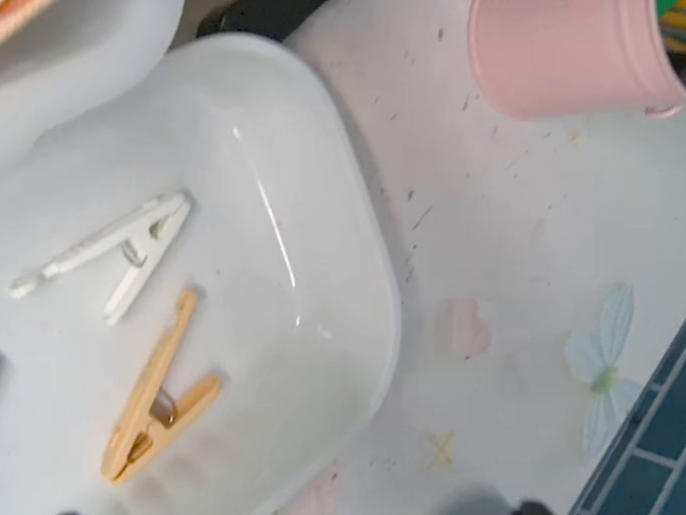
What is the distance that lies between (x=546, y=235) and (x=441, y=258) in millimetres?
96

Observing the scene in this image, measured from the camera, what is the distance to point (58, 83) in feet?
0.567

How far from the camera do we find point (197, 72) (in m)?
0.266

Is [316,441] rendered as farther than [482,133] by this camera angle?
No

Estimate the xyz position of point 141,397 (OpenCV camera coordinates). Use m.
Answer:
(-0.089, 0.055, 0.297)

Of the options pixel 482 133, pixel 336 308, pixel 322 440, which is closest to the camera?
pixel 322 440

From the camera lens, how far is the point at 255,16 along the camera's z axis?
29.6cm

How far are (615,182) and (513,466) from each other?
7.89 inches

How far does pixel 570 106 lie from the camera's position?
0.381 metres

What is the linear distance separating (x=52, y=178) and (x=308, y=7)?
13.9cm

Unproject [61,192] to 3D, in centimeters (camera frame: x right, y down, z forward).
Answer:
(-11.9, -2.6, 27.2)

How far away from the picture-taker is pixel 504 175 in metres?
0.433

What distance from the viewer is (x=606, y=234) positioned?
50.3cm

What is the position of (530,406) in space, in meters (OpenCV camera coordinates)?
(0.119, 0.086, 0.468)

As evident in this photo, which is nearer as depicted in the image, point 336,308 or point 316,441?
point 316,441

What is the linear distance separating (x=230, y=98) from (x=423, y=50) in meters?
0.144

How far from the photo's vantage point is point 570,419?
0.496 meters

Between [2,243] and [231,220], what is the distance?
10.3cm

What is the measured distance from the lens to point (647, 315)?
0.543m

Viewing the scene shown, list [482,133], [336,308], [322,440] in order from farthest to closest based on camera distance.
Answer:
[482,133] > [336,308] > [322,440]

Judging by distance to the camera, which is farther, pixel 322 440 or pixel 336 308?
pixel 336 308

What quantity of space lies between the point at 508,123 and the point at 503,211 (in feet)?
0.172

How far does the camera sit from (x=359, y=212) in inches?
11.66
